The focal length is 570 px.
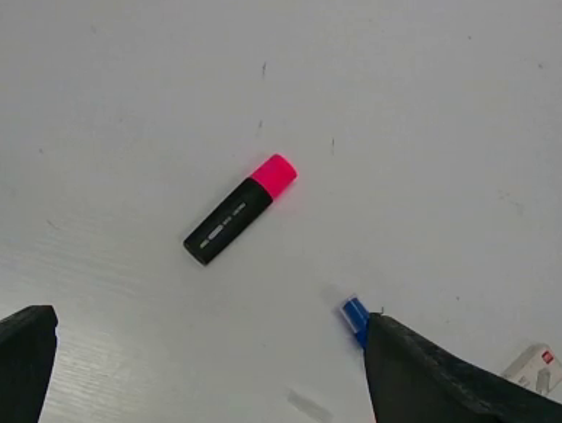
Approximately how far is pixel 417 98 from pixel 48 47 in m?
0.316

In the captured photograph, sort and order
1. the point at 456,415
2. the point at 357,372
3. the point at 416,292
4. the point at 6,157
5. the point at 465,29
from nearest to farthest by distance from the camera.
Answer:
the point at 456,415, the point at 6,157, the point at 357,372, the point at 416,292, the point at 465,29

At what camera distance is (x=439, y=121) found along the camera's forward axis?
53.1 cm

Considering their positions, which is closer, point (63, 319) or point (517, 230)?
point (63, 319)

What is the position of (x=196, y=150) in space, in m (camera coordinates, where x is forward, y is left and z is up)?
(0.440, 0.065, 0.046)

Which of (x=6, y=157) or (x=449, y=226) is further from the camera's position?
(x=449, y=226)

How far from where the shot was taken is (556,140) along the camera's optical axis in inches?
22.52

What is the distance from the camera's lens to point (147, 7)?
1.552 ft

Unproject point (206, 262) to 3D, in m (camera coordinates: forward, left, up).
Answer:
(0.404, 0.053, -0.037)

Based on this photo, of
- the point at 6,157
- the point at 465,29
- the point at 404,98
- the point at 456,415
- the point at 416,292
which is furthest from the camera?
the point at 465,29

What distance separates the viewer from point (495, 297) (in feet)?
1.583

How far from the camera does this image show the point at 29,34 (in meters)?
0.429

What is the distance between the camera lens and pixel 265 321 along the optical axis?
1.339 ft

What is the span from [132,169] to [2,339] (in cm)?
31.5

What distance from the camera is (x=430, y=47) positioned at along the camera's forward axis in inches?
22.11

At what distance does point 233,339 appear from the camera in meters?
0.396

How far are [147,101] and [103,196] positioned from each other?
88 mm

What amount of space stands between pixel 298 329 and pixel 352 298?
0.147 feet

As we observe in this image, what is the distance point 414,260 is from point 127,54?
0.282 meters

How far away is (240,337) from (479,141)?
0.293 meters

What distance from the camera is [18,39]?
1.391 ft

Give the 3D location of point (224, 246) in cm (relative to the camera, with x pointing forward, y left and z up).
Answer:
(41.2, 4.2, -2.6)

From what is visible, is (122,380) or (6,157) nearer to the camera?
(122,380)
